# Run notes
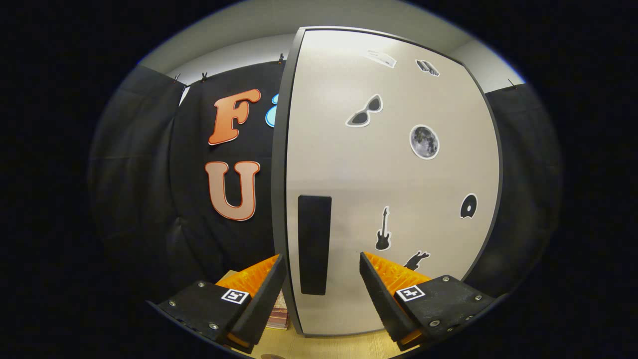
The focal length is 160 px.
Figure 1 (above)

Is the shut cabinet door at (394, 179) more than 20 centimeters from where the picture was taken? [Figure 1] No.
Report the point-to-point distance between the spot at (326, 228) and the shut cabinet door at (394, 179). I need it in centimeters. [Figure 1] 9.6
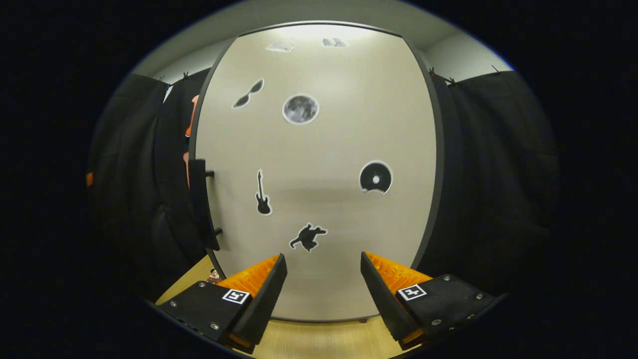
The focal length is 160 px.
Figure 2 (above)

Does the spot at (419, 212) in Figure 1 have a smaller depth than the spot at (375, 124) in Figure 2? Yes.
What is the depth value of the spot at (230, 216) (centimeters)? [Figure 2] 21.0
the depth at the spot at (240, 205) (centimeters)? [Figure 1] 67.5
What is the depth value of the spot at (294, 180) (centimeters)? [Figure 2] 20.4
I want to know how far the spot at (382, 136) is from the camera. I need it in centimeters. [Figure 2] 19.9
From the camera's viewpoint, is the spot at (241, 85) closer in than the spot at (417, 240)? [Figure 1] No.
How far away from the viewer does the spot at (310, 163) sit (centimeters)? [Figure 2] 20.2
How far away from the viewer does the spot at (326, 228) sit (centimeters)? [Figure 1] 14.7
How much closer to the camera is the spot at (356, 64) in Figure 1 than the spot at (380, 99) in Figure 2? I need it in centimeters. 3.5
